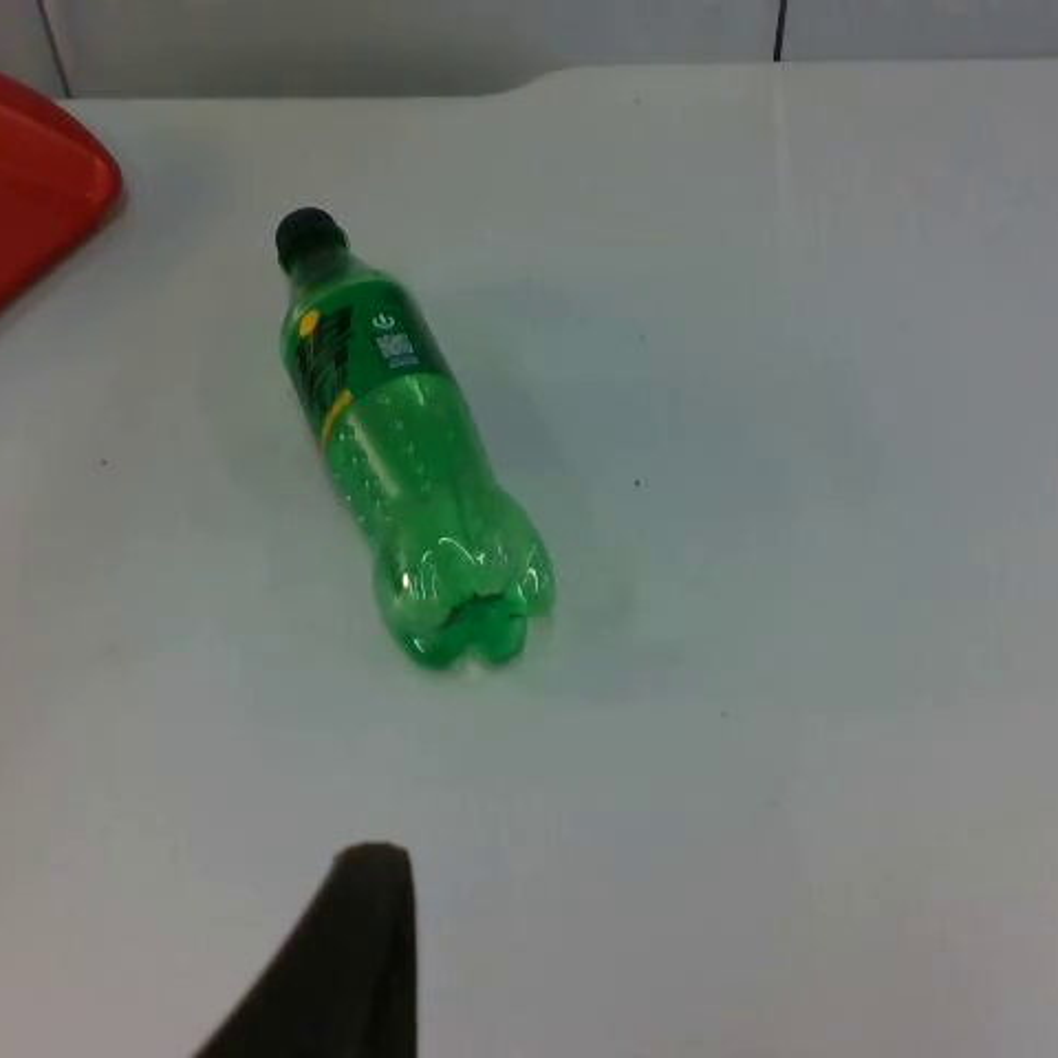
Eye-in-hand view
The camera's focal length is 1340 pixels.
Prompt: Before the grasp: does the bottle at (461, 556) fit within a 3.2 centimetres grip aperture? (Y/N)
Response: N

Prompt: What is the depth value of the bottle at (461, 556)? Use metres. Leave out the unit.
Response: 0.449

